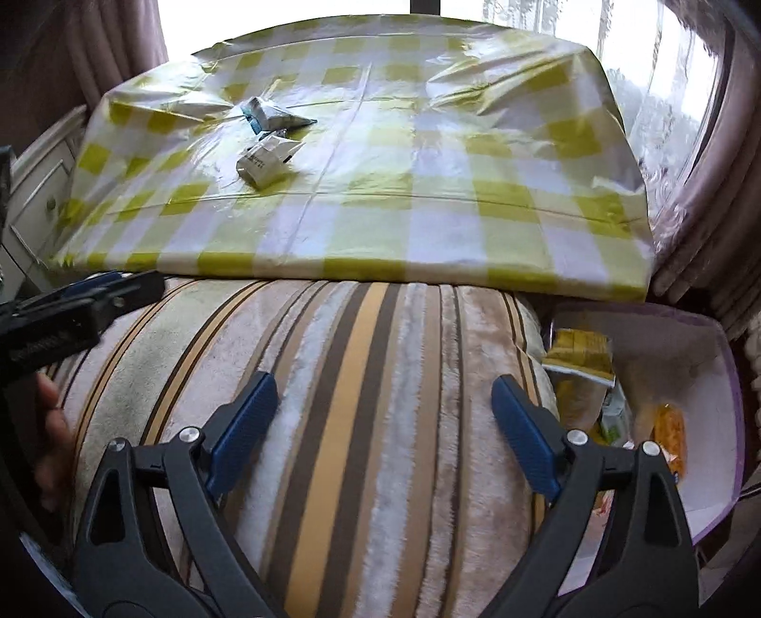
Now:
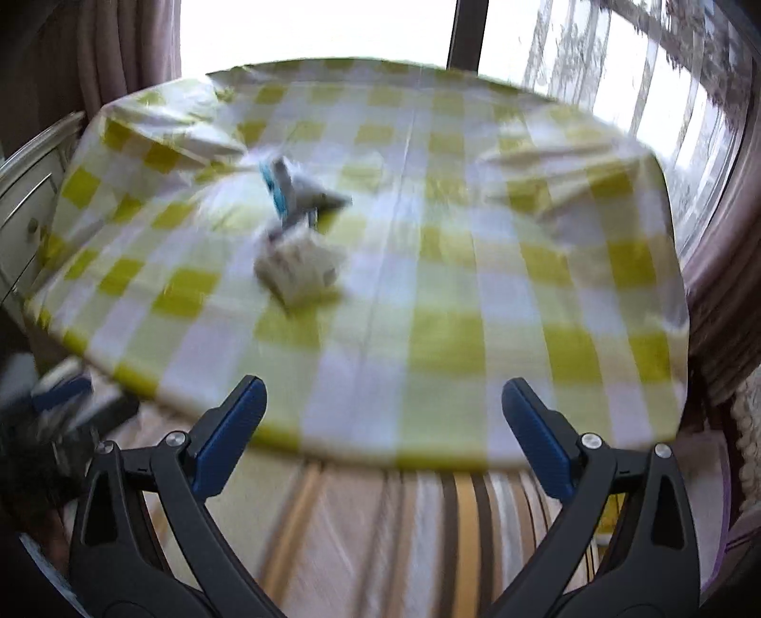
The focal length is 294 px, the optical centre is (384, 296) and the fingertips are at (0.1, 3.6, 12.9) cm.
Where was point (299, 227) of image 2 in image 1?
[268, 136]
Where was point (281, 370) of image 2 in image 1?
[247, 221]
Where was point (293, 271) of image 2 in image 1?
[261, 160]
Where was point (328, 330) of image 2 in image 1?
[285, 192]
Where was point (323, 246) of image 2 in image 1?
[285, 142]
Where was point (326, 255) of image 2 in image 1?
[286, 147]
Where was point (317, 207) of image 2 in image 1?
[287, 127]
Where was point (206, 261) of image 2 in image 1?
[201, 177]
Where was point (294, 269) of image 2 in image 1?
[262, 158]
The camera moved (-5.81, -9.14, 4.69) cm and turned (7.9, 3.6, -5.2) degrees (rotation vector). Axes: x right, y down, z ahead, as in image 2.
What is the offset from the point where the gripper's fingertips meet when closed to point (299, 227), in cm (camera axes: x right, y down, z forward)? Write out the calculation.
Match in image 1: (268, 136)
Lens distortion: too large to triangulate
Depth ≈ 24.0 cm
Right of the camera ≈ -7.4 cm
Down from the camera ≈ -6.0 cm
From the fingertips = (right, down, depth) - fingertips = (-7.4, -6.0, 24.0) - (0.1, 3.6, 12.9) = (-7.5, -9.6, 11.1) cm
Is that point where the fingertips would close? no
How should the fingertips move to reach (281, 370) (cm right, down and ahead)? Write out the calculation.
Match in image 1: (247, 221)
Lens distortion: too large to triangulate
Depth ≈ 17.7 cm
Right of the camera ≈ -6.7 cm
Down from the camera ≈ 4.8 cm
From the fingertips = (right, down, depth) - fingertips = (-6.7, 4.8, 17.7) - (0.1, 3.6, 12.9) = (-6.8, 1.2, 4.8) cm
Is that point where the fingertips would close? no
